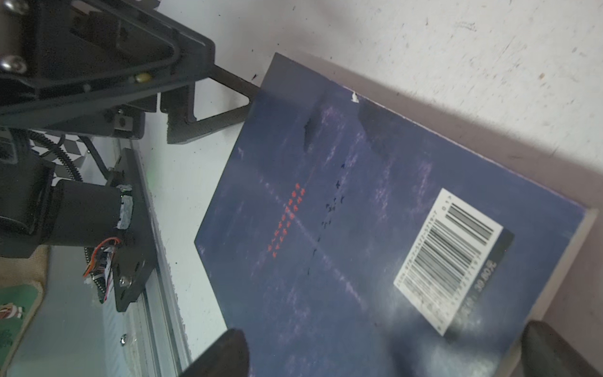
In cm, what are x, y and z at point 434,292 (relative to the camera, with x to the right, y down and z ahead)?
(4.6, 3.3, 10.7)

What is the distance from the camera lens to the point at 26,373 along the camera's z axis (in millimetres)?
554

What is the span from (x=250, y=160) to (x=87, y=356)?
324 millimetres

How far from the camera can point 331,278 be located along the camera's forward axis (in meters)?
0.143

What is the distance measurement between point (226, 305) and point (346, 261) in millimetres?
97

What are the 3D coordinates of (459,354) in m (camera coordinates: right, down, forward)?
(0.050, 0.049, 0.098)

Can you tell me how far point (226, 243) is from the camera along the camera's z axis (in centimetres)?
21.9

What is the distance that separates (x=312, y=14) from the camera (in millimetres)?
219

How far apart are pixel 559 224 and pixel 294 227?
116mm

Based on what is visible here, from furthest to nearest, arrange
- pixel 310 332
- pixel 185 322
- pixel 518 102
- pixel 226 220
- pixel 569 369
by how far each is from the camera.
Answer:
pixel 185 322
pixel 226 220
pixel 310 332
pixel 518 102
pixel 569 369

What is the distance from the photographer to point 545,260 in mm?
82

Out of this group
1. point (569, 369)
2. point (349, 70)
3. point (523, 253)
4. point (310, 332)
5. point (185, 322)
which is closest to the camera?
point (569, 369)

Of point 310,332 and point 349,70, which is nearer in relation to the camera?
point 310,332

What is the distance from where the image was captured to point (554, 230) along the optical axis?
0.080 m

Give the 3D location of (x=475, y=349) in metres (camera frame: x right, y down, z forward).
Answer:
(0.053, 0.046, 0.094)

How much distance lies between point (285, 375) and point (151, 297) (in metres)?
0.205

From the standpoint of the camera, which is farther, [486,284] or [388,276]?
[388,276]

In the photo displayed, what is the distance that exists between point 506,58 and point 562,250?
7.6 cm

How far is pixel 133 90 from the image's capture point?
5.89 inches

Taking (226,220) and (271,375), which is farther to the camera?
(226,220)

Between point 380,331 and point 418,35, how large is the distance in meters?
0.128

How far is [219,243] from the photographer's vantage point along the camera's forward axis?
0.225 meters

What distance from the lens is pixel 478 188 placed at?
9.9 cm
